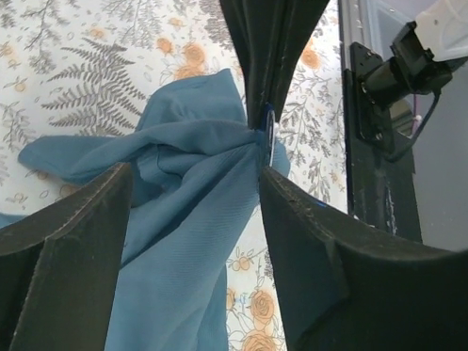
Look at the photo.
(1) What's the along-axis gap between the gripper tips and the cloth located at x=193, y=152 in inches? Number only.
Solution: 2.5
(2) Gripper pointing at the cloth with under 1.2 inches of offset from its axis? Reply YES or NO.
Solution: NO.
